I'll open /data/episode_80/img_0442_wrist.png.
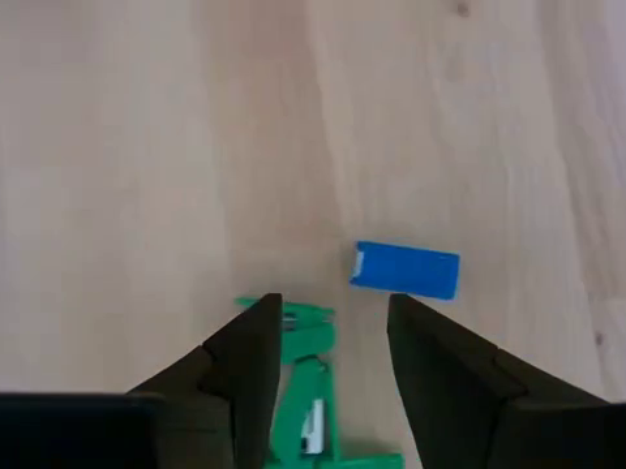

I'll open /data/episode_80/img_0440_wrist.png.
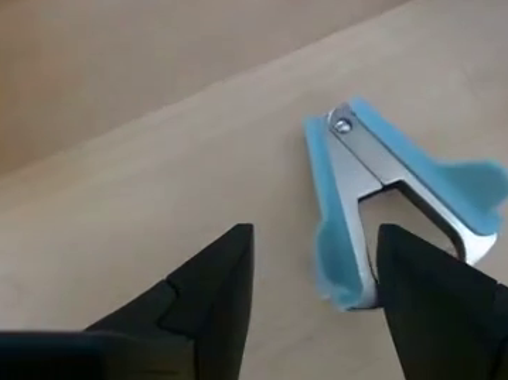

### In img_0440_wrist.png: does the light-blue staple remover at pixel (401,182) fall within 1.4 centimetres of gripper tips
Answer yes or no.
no

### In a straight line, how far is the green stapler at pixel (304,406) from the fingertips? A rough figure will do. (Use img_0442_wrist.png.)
~7 centimetres

